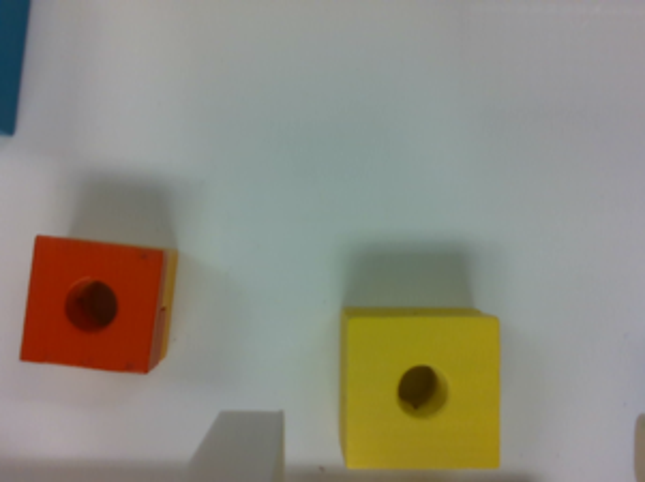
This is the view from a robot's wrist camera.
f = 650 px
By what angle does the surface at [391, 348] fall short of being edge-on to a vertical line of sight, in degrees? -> 89 degrees
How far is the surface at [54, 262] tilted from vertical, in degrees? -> 86 degrees
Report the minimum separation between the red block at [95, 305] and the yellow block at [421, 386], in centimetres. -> 5.9 cm
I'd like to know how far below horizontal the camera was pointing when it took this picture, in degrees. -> 87 degrees
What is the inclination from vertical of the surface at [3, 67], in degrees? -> 0 degrees
